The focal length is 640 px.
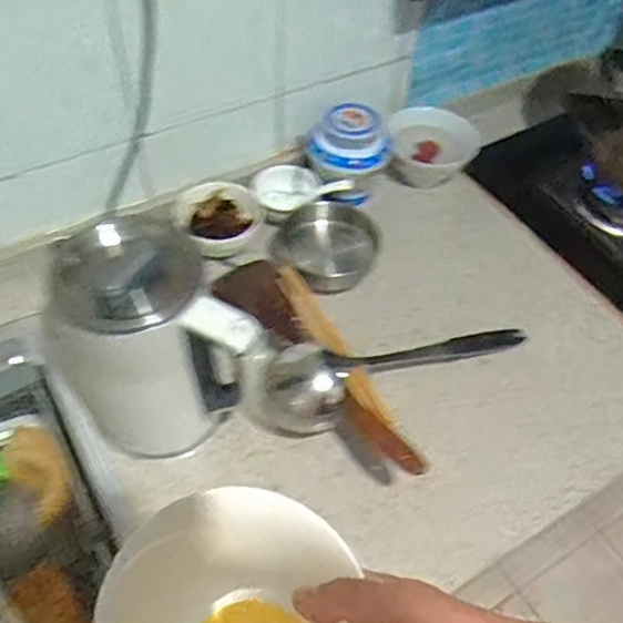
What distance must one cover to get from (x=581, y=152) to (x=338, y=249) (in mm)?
386

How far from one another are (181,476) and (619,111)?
2.317 feet

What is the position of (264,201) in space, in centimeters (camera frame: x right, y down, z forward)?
(-6.6, -15.5, 90.0)

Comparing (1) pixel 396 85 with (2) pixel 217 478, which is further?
(1) pixel 396 85

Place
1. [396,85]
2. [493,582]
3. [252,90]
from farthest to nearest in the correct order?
[493,582] → [396,85] → [252,90]

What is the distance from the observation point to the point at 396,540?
66.5 centimetres

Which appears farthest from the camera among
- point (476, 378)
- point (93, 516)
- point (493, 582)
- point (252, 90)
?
point (493, 582)

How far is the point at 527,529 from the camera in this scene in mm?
668

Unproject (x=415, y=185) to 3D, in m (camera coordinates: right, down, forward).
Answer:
(0.162, -0.197, 1.001)

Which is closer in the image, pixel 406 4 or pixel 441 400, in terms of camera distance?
pixel 441 400

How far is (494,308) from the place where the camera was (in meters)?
0.844

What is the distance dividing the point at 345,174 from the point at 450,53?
0.301 meters

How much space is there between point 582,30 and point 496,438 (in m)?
0.835

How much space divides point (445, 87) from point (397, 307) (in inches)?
17.22

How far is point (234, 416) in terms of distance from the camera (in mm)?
737

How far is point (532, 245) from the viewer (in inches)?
36.01

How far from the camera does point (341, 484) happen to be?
0.689 m

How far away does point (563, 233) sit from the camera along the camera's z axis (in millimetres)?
997

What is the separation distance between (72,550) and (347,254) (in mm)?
491

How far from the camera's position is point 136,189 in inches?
33.50

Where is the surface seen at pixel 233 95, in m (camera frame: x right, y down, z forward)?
(-0.104, -0.286, 0.849)

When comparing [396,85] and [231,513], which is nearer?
[231,513]

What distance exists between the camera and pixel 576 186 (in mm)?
967
